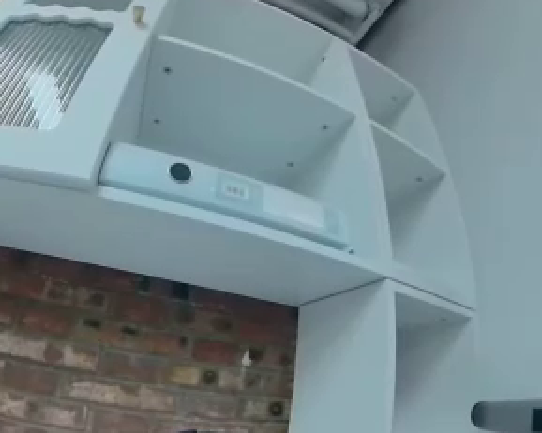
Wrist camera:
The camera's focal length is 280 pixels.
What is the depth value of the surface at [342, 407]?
392 mm.
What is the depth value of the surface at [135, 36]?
386 mm.
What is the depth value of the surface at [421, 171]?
703 mm.
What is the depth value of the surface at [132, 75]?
349 mm.
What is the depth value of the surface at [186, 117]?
583 mm.
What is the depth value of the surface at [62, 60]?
320 mm.
